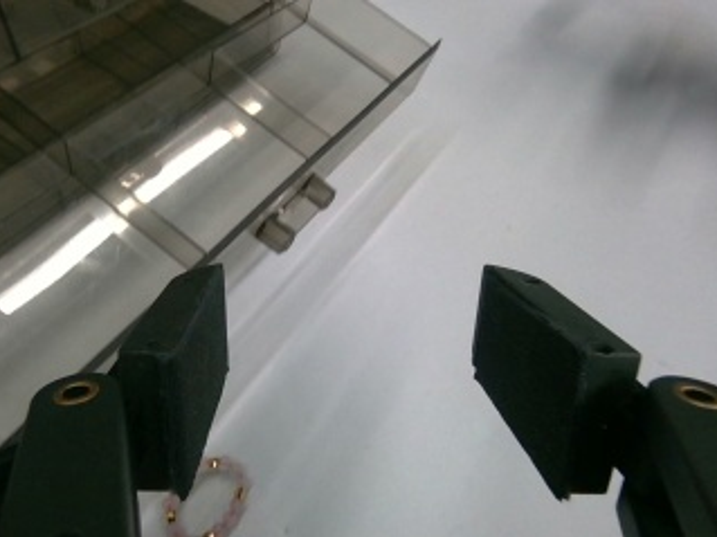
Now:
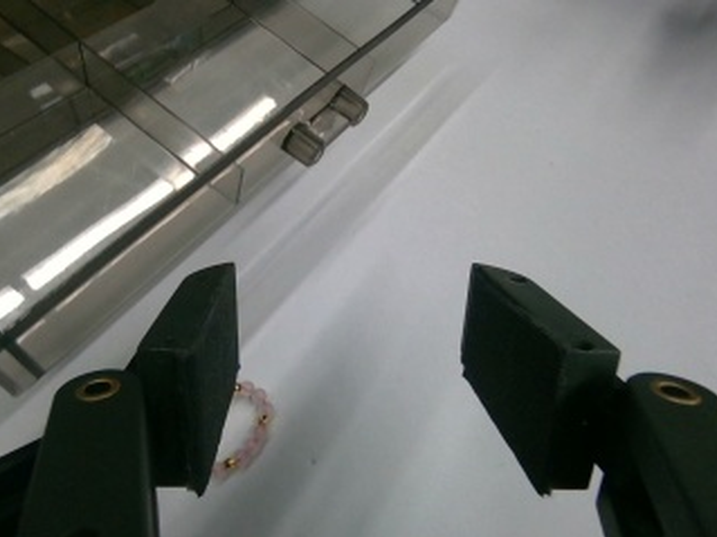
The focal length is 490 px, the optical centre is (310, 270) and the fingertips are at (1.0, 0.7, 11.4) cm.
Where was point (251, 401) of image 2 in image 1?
[228, 475]
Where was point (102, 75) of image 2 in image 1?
[84, 164]
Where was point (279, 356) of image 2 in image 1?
[255, 427]
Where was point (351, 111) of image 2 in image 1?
[320, 197]
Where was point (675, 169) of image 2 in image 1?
[621, 229]
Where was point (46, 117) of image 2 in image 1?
[33, 206]
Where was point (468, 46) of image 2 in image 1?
[432, 111]
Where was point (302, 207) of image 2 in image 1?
[275, 279]
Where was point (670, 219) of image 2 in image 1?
[616, 279]
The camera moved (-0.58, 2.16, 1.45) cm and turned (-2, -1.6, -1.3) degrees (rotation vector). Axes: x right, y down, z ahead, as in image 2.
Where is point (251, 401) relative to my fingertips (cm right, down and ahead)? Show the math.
In image 1: (228, 475)
Lens distortion: small
Corrected for the turn = (228, 475) rotated by (2, 1.6, 1.3) degrees = (239, 453)
Shift in y = 453 - 401 = 52 px
Pixels from centre = 453 - 270 = 183 px
Depth = (focal length · move down - pixels from centre · move ahead) / shift = (490 · 2.16 - 183 · 1.45) / 52 = (1058.4 - 265.35) / 52 = 793.05 / 52 = 15.3 cm
Right of the camera = (x - centre x) · depth / focal length = (251 - 310) · 15.3 / 490 = -1.8 cm
Down from the camera = (y - centre y) · depth / focal length = (401 - 270) · 15.3 / 490 = 4.1 cm
From the fingertips = (right, down, depth) - fingertips = (-1.8, 4.1, 15.3) - (1.0, 0.7, 11.4) = (-2.8, 3.4, 3.9) cm
Between the fingers? no
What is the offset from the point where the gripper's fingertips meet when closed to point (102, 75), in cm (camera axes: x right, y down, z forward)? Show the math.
In image 1: (84, 164)
Lens distortion: small
Corrected for the turn = (84, 164) rotated by (2, 1.6, 1.3) degrees = (101, 142)
Shift in y = 142 - 75 = 67 px
Pixels from centre = 142 - 270 = -128 px
Depth = (focal length · move down - pixels from centre · move ahead) / shift = (490 · 2.16 - (-128) · 1.45) / 67 = (1058.4 - (-185.6)) / 67 = 1244 / 67 = 18.6 cm
Right of the camera = (x - centre x) · depth / focal length = (102 - 310) · 18.6 / 490 = -7.9 cm
Down from the camera = (y - centre y) · depth / focal length = (75 - 270) · 18.6 / 490 = -7.4 cm
From the fingertips = (right, down, depth) - fingertips = (-7.9, -7.4, 18.6) - (1.0, 0.7, 11.4) = (-8.9, -8.1, 7.2) cm
Between the fingers? no
